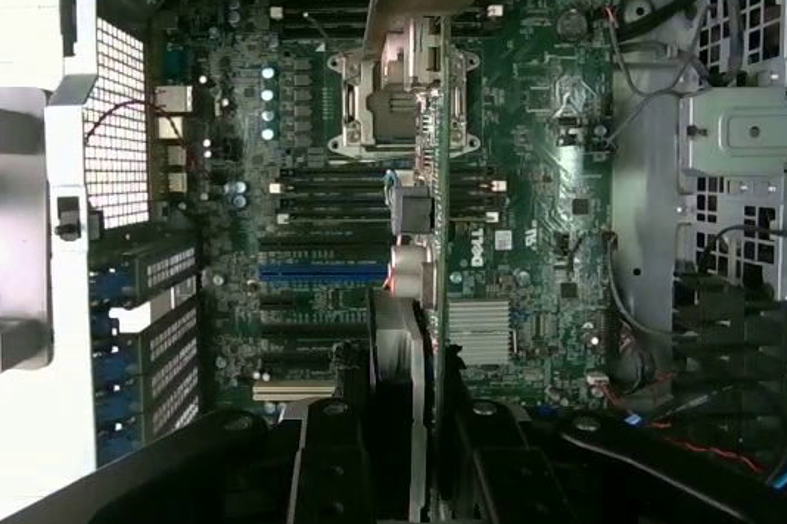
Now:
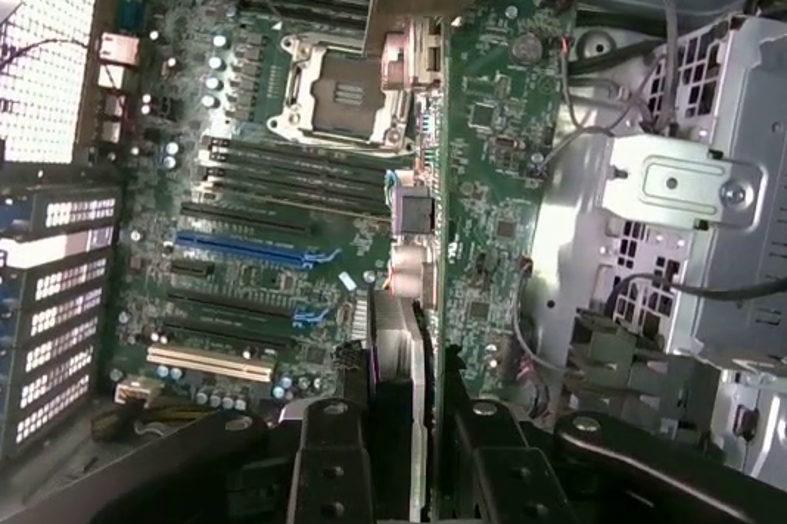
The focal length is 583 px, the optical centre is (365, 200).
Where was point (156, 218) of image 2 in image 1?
[236, 259]
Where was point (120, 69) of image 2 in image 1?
[177, 119]
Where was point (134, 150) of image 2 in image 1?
[204, 196]
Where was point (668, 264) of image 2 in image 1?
[760, 211]
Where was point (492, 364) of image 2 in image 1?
[594, 341]
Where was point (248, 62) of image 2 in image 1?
[299, 89]
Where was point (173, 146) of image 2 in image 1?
[240, 185]
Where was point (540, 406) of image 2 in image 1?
[647, 375]
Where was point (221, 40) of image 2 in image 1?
[270, 72]
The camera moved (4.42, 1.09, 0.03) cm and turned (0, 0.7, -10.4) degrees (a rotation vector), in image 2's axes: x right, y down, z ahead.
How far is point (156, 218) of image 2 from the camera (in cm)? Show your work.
In image 1: (236, 259)
Lens distortion: small
Without the rotation = (236, 259) rotated by (0, -0.7, 10.4) degrees = (220, 234)
Shift in x = 220 - 156 = 64 px
Pixels from centre = 220 - 365 = -145 px
Depth = (focal length * move right - pixels from centre * move ahead) / shift = (583 * 4.42 - (-145) * 0.03) / 64 = (2576.86 - (-4.35)) / 64 = 2581.21 / 64 = 40.3 cm
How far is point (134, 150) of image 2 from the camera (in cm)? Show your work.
In image 1: (204, 196)
Lens distortion: small
Without the rotation = (204, 196) rotated by (0, -0.7, 10.4) degrees = (200, 166)
Shift in x = 200 - 134 = 66 px
Pixels from centre = 200 - 365 = -165 px
Depth = (focal length * move right - pixels from centre * move ahead) / shift = (583 * 4.42 - (-165) * 0.03) / 66 = (2576.86 - (-4.95)) / 66 = 2581.81 / 66 = 39.1 cm
